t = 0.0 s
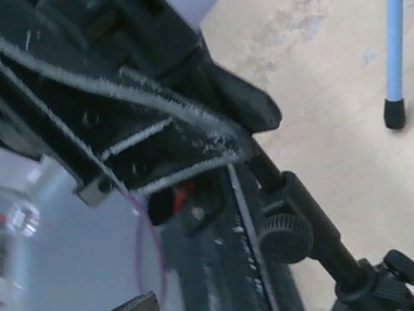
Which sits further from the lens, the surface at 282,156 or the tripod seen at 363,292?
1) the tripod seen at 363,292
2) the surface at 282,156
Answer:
2)
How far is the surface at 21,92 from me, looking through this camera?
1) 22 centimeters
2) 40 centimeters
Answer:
1)
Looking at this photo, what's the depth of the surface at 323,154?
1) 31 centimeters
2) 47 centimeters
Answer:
2)
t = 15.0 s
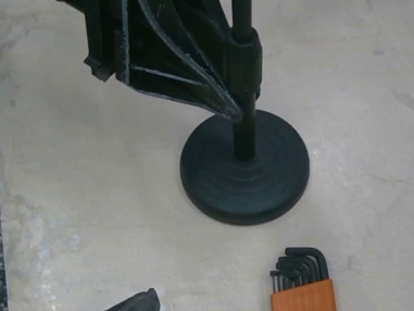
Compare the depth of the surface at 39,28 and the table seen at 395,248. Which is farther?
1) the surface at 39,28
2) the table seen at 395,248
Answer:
1)
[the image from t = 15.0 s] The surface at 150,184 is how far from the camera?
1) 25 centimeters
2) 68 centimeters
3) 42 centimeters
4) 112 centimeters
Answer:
3)
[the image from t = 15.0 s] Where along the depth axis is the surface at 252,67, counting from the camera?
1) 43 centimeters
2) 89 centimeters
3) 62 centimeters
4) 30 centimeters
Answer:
4)
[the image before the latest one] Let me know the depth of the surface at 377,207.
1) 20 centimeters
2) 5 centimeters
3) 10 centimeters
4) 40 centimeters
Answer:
4)
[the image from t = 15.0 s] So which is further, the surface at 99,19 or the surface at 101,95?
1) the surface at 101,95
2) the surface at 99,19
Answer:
1)
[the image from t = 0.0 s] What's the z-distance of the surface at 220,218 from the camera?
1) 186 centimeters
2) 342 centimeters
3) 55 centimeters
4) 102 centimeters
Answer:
3)
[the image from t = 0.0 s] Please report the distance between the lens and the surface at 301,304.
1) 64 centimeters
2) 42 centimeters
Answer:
2)
